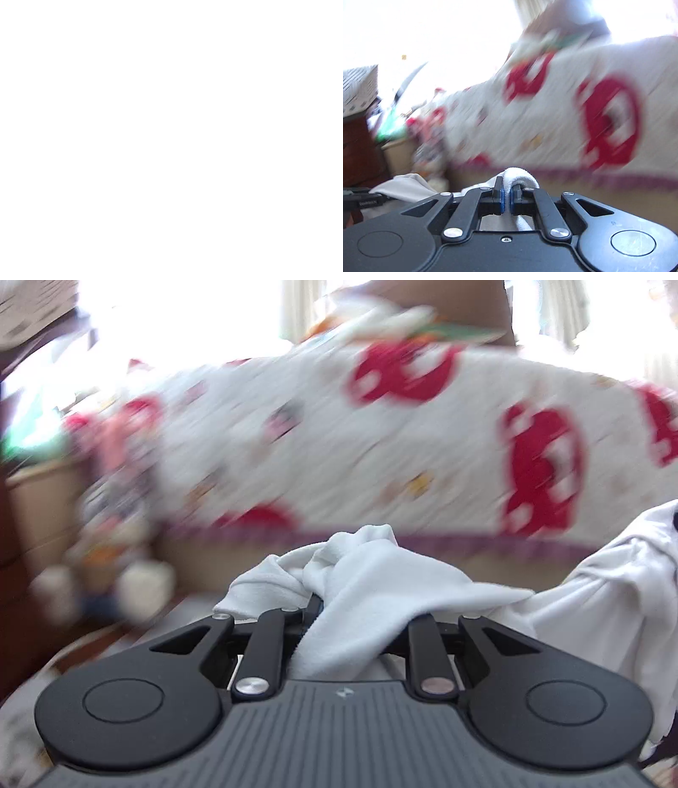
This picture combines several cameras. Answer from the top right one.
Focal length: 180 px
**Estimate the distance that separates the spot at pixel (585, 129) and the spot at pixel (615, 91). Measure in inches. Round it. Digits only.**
5

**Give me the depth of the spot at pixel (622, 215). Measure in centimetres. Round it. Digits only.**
6

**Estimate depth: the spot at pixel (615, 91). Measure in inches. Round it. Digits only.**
16

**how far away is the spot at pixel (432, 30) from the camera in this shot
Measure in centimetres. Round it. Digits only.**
135

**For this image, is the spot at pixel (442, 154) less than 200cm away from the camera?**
Yep

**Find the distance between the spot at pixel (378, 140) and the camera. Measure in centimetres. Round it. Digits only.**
84

